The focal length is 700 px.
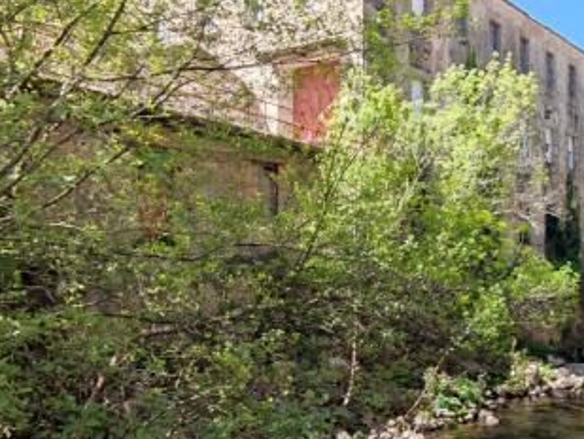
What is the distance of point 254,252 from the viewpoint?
507cm

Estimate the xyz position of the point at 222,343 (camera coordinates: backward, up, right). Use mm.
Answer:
(-4747, -828, -451)

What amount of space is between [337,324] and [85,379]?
66.5 inches

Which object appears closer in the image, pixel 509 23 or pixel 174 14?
pixel 174 14

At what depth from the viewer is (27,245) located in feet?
13.0

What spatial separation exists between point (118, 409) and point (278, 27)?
2687 millimetres

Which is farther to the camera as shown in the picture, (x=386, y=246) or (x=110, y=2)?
(x=386, y=246)

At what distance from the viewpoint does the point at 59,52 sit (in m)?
4.12

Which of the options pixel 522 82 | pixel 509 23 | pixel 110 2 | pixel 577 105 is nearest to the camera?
pixel 110 2

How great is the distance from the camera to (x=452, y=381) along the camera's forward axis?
9495 mm

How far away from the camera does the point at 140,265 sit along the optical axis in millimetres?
4475

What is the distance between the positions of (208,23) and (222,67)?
0.96 ft

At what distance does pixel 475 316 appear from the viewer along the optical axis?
10.5 m

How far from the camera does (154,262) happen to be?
444 cm

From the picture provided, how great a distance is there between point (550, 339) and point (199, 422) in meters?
22.3

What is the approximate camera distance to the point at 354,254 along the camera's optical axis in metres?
5.01

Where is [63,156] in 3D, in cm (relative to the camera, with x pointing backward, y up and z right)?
(-450, 37, -135)

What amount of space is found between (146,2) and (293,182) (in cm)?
626

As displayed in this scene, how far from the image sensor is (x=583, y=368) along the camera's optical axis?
21841 millimetres

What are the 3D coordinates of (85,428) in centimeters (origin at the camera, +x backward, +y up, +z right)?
(-413, -118, -114)

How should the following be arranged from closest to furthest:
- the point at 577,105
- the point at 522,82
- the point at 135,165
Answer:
the point at 135,165 < the point at 522,82 < the point at 577,105

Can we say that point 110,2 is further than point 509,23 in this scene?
No

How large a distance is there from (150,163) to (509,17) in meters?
24.6
